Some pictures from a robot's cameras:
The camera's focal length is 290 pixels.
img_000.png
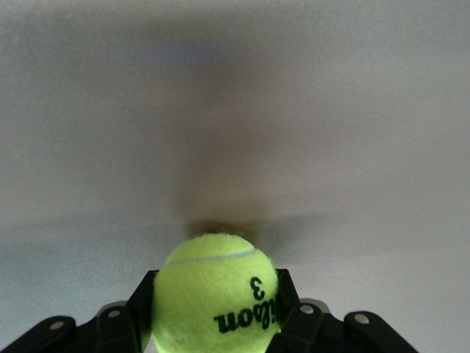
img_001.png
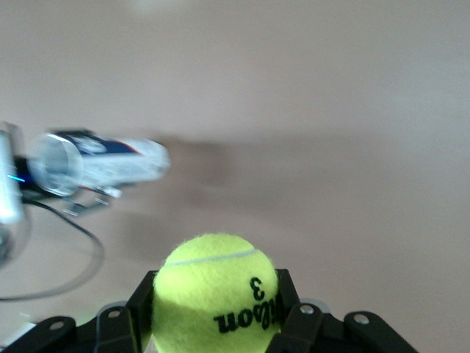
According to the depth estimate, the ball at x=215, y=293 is 10.9 centimeters from the camera.
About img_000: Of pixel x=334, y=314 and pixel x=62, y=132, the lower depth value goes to pixel x=62, y=132.
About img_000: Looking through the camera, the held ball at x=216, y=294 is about 10.9 centimeters away.
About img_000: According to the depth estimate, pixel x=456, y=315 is 19.9 centimeters from the camera.
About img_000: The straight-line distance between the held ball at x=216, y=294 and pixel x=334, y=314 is 12.6 centimeters.
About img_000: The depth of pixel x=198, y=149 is 13.1 centimeters.
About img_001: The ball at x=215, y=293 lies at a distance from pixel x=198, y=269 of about 1.2 centimeters.
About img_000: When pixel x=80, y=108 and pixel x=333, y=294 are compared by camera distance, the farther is pixel x=333, y=294.
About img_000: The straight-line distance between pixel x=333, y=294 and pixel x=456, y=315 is 9.4 centimeters.
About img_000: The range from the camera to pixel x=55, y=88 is 11.6 centimeters.
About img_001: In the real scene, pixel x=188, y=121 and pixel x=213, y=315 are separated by 43.1 centimeters, point to point.
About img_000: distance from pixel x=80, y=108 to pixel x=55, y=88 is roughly 1.1 centimeters
